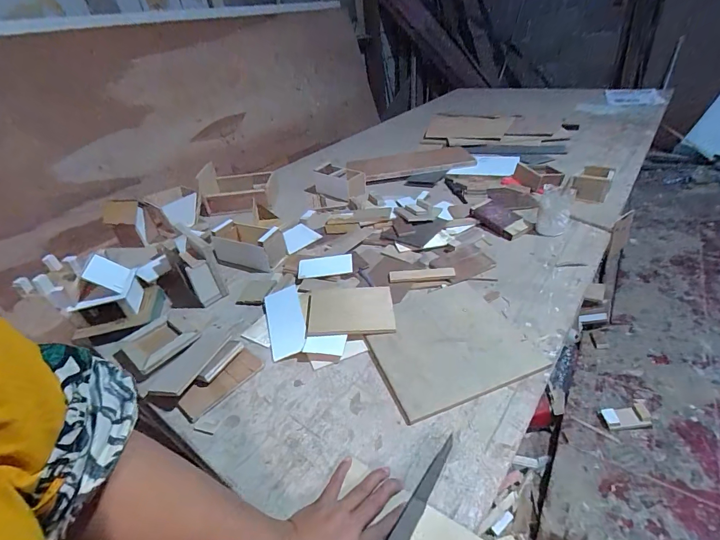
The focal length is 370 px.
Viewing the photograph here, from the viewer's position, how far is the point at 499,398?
0.540 metres

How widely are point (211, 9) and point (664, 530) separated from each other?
87.35 inches

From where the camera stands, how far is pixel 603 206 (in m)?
0.928

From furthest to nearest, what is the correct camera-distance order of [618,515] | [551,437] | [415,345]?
[551,437] → [618,515] → [415,345]

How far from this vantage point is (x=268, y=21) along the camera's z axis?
1.693 metres

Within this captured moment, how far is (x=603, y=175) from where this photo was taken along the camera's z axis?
94.2 centimetres

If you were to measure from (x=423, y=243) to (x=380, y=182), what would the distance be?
40.2 centimetres

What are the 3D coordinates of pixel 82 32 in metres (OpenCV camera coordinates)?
(-1.022, -0.875, 1.357)

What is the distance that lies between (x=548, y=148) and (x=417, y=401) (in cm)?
121.5

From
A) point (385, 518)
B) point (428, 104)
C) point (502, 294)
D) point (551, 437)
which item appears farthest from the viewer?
point (428, 104)

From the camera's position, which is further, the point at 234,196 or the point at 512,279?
the point at 234,196

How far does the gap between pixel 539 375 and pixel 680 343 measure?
3.551 ft

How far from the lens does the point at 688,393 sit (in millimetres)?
1111

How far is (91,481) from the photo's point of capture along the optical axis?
244mm

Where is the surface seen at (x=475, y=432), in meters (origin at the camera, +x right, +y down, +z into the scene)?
(0.157, 0.222, 0.502)

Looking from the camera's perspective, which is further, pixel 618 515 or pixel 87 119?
pixel 87 119

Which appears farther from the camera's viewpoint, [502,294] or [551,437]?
[551,437]

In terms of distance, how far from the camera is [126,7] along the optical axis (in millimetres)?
1359

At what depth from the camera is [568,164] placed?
4.107 ft

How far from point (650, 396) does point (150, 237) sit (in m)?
1.568

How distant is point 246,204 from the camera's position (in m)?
1.115

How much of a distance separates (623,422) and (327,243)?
0.989 metres

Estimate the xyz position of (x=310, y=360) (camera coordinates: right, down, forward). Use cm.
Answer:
(-8.3, 15.4, 62.5)
